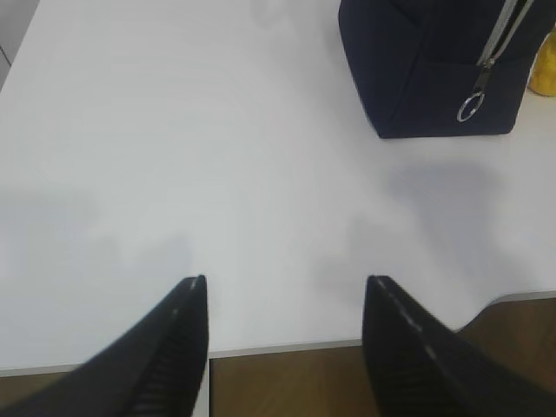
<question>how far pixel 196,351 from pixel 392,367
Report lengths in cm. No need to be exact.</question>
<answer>Approximately 5 cm</answer>
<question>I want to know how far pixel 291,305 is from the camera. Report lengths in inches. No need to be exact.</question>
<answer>Approximately 11 in</answer>
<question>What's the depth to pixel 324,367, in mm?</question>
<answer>Approximately 269 mm</answer>
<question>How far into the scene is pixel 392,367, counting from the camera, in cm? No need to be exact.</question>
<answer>Approximately 10 cm</answer>
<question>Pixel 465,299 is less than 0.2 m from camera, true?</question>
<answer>Nope</answer>
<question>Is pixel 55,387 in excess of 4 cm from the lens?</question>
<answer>Yep</answer>
